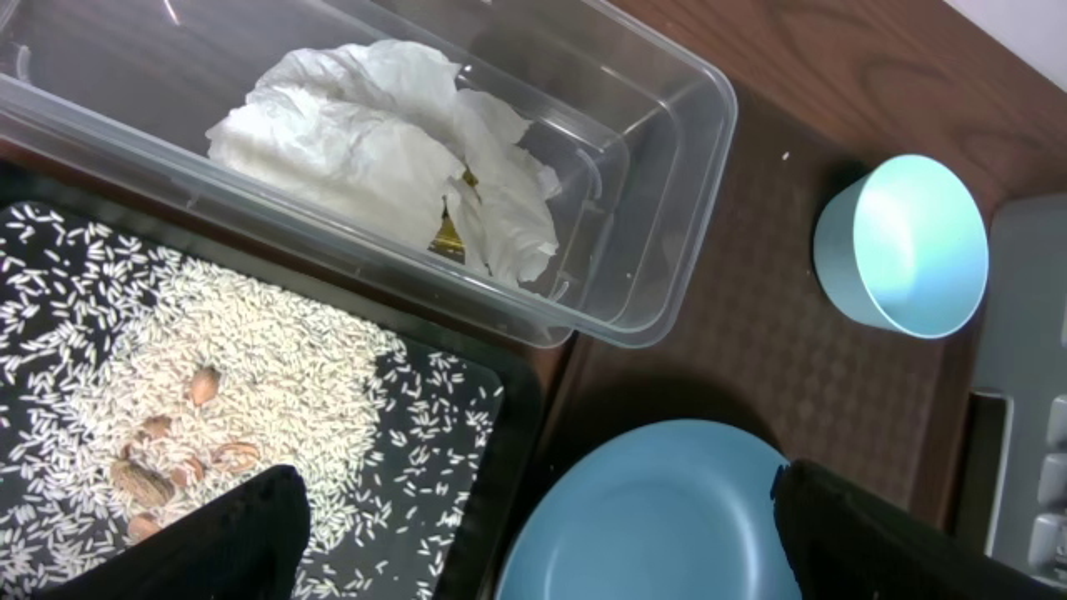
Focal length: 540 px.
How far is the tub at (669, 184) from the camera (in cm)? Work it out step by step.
Physical size ~ 29.1 cm
Edge pixels: (89, 174), (722, 174)
Size in the image = 722 - 89 = 633 px
Depth = focal length * physical size / size in the image = 540 * 29.1 / 633 = 24.8 cm
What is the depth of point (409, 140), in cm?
22.5
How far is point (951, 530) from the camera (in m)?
0.393
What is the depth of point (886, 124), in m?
0.412
